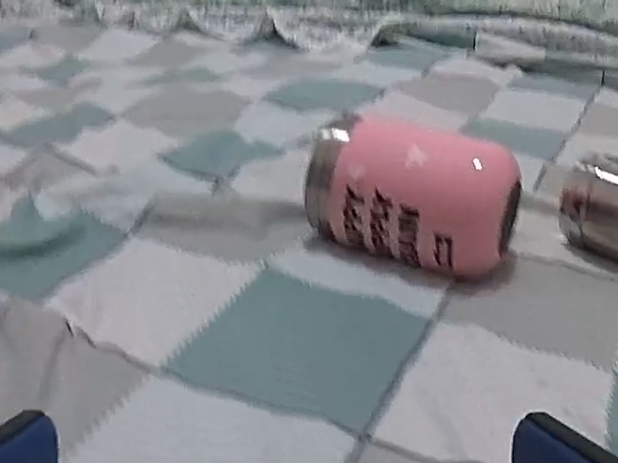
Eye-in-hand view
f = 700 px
Operator: Swinging the camera right or left: which one points it more away from the pink cup? Answer in JSON.
Robot: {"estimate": "left"}
Operator: Moving the pink cup the least distance sideways to touch a side border, which border, right or left, would it touch? Answer in JSON.
Robot: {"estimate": "right"}
